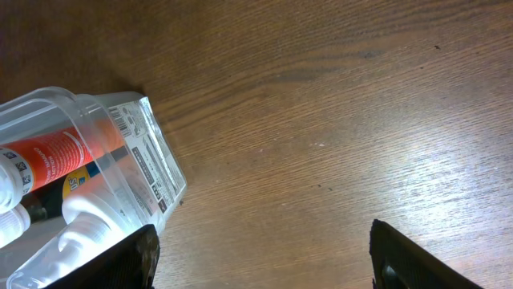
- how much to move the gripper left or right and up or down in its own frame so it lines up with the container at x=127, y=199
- Left: 85 mm, then down: 34 mm
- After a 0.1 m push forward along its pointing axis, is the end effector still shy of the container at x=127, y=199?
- No
